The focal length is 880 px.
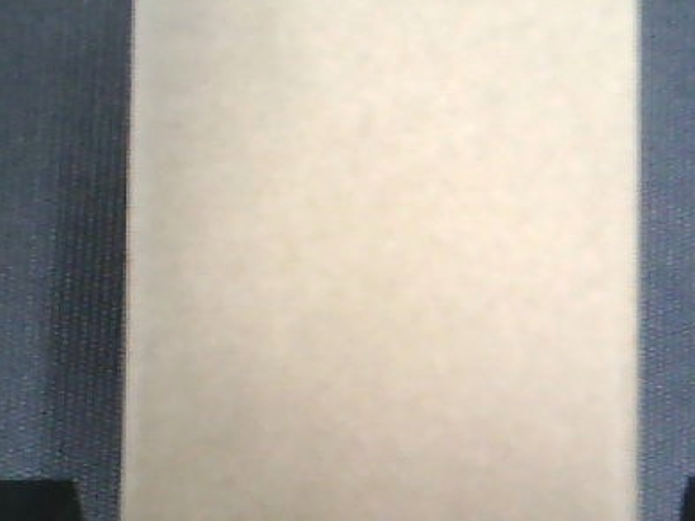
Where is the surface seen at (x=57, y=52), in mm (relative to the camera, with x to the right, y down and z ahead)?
(-84, -60, 259)

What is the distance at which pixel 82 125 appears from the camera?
0.258 metres

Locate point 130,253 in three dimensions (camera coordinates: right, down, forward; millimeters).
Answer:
(-23, -1, 95)

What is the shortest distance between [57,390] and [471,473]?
0.618 ft

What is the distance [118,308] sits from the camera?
23.2 centimetres

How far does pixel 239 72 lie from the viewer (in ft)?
0.324

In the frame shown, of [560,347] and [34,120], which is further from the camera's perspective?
[34,120]

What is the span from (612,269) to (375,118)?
0.030m

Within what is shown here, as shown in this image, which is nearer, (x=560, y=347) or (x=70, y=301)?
(x=560, y=347)

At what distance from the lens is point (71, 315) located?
25.3 cm

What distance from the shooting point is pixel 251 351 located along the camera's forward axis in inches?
3.65

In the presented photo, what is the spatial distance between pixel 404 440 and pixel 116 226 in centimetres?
18.2

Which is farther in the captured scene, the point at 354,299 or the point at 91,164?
the point at 91,164

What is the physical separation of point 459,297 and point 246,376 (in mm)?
24

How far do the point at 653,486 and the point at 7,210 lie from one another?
205 mm

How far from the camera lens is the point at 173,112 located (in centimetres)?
9.9

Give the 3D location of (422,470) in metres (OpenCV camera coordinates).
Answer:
(0.008, 0.021, 0.089)

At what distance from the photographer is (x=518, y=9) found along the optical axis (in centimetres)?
9.9

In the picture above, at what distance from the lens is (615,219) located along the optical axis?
9.5cm

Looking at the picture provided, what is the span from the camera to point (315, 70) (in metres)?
0.098
